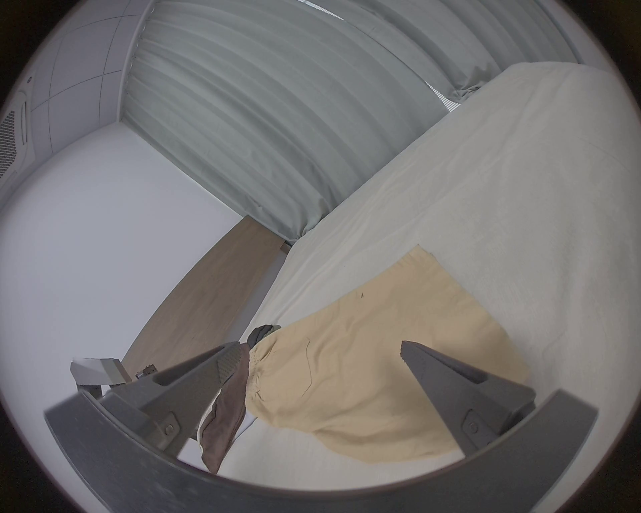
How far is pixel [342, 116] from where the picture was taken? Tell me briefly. Estimated at 769 mm.
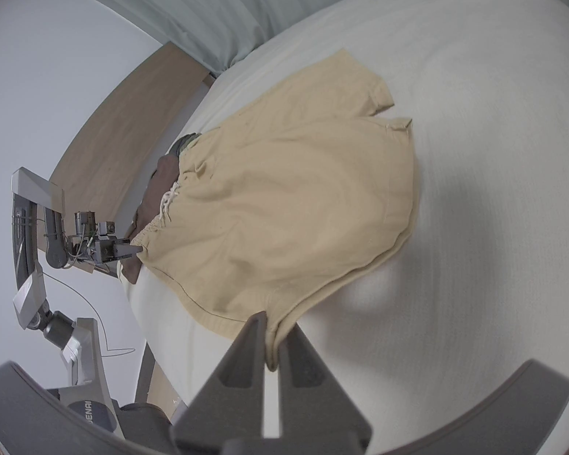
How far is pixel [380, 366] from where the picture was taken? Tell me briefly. Estimated at 102 mm.
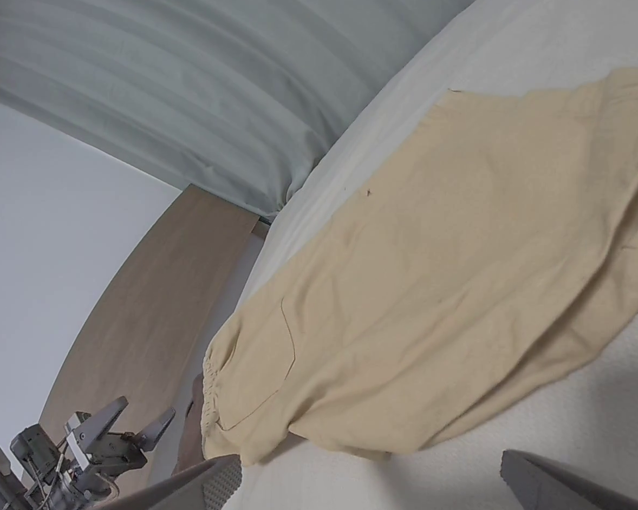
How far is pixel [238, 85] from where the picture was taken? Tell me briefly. Estimated at 1048 mm.
